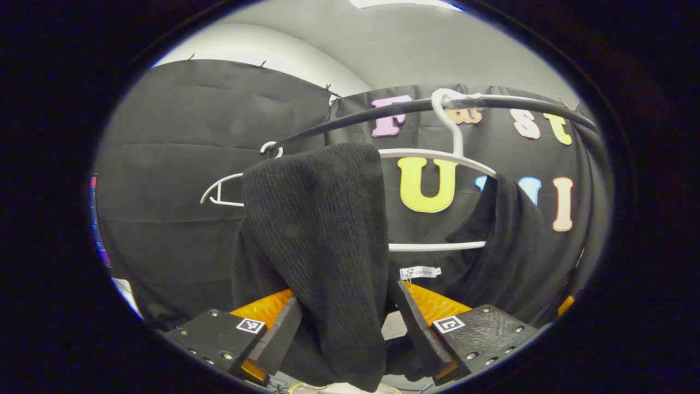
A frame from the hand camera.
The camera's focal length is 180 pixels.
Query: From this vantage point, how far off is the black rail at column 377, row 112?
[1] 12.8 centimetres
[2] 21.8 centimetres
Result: 2
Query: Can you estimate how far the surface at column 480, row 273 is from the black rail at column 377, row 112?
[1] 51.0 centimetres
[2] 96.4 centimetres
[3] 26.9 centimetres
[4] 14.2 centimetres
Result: 3
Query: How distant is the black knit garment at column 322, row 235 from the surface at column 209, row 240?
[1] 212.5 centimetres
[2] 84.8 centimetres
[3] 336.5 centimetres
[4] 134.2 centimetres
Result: 2
